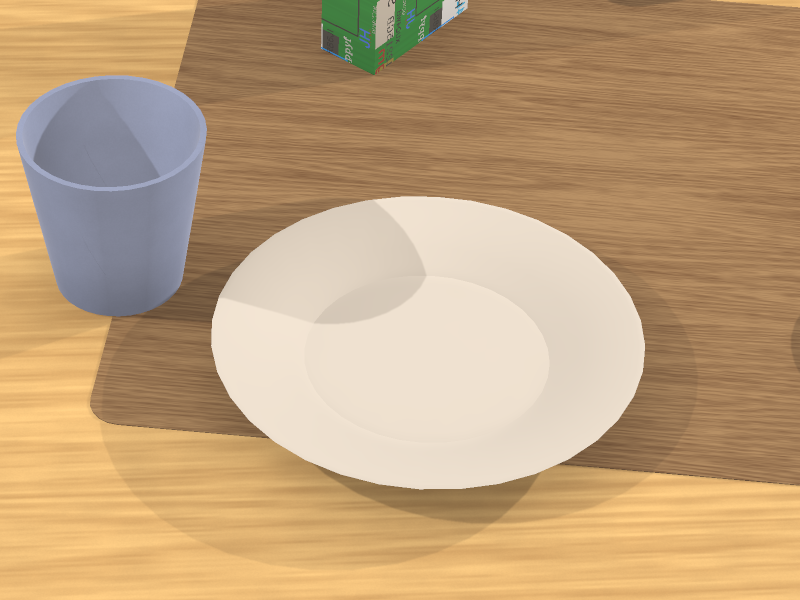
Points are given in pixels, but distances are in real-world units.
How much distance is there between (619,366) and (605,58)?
0.272 metres

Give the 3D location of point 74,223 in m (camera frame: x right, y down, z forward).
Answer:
(-0.153, -0.036, 1.125)

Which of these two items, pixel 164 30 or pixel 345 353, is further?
pixel 164 30

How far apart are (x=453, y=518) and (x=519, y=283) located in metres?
0.157

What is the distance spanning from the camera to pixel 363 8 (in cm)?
130.5

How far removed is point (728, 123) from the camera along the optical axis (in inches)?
51.49

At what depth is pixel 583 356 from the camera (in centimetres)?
114.8

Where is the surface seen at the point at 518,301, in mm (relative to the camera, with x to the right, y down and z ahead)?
(58, 1, 1184)

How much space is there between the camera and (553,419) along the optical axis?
111.5cm

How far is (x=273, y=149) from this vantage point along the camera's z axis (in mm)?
1276

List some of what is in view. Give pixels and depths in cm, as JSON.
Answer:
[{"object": "cup", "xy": [114, 226], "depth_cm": 112.3}]

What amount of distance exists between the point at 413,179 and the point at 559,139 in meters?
0.087

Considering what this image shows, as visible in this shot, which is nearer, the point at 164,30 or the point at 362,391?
the point at 362,391

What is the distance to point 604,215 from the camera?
49.00 inches

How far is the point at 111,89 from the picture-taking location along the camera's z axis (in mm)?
1172

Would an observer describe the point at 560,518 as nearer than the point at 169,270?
Yes

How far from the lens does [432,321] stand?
117.2 cm

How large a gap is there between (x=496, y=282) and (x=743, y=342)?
0.125 m
